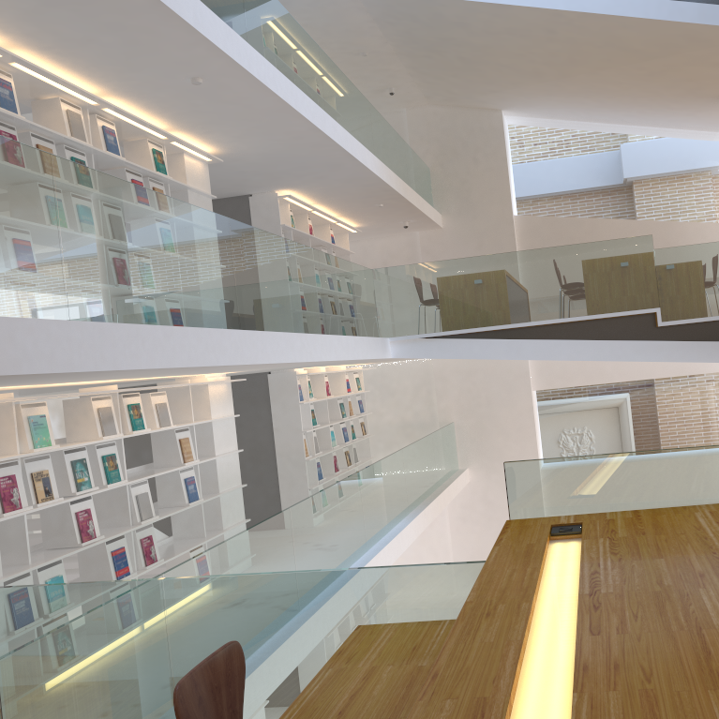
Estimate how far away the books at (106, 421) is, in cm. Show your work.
Edge pixels: (103, 406), (109, 436)
Actual size ~ 20.9 cm
Apparent size = sqrt((109 - 103)**2 + (436 - 406)**2) = 31 px
Focal length ~ 830 px
Distance = focal length * actual size / apparent size = 830 * 20.9 / 31 = 559.6 cm
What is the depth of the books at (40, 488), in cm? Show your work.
Edge pixels: (38, 470), (46, 502)
Actual size ~ 19.6 cm
Apparent size = sqrt((46 - 38)**2 + (502 - 470)**2) = 33 px
Distance = focal length * actual size / apparent size = 830 * 19.6 / 33 = 493.0 cm
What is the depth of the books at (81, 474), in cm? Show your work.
Edge pixels: (77, 459), (84, 490)
Actual size ~ 21.2 cm
Apparent size = sqrt((84 - 77)**2 + (490 - 459)**2) = 32 px
Distance = focal length * actual size / apparent size = 830 * 21.2 / 32 = 549.9 cm
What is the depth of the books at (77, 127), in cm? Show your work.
Edge pixels: (73, 110), (79, 139)
Actual size ~ 20.7 cm
Apparent size = sqrt((79 - 73)**2 + (139 - 110)**2) = 30 px
Distance = focal length * actual size / apparent size = 830 * 20.7 / 30 = 572.7 cm
